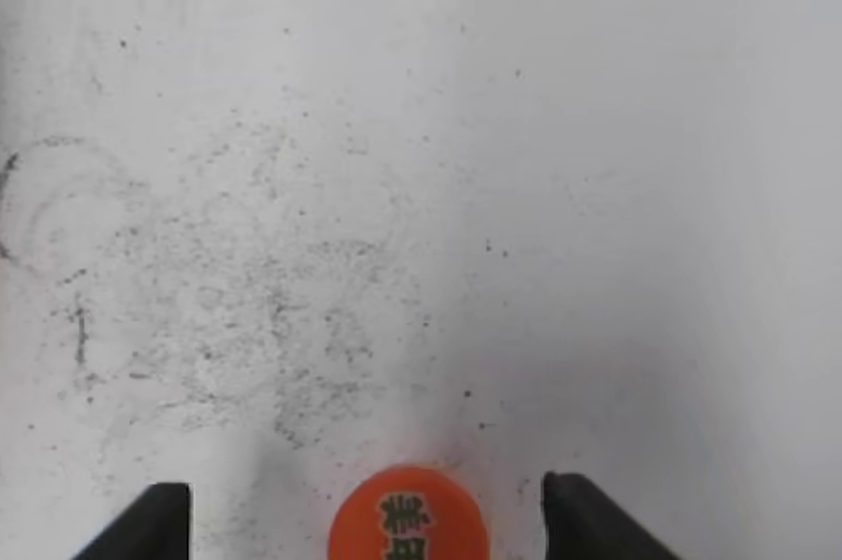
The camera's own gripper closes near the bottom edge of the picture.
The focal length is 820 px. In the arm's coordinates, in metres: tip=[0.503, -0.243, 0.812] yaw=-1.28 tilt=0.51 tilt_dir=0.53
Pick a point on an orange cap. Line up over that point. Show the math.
Orange cap: at (406, 550)
Spot straight below the gripper: (383, 525)
Gap right in the picture ≈ 0.004 m
Gap up in the picture ≈ -0.004 m
Picture right, in the arm's axes = (cos(yaw), sin(yaw)) = (cos(-1.28), sin(-1.28)) = (0.287, -0.958)
Picture up, in the arm's axes = (-sin(yaw), cos(yaw)) = (0.958, 0.287)
Move = gap right · picture right + gap up · picture up = 0.004 · (0.287, -0.958) + (-0.004) · (0.958, 0.287) = (-0.003, -0.005) m
Goal = tip + move = (0.503, -0.243) + (-0.003, -0.005) = (0.500, -0.248) m
Length of the move = √((-0.003)² + (-0.005)²) = 0.006 m
Already lined up (within 0.02 m)? 0.006 < 0.02, so yes
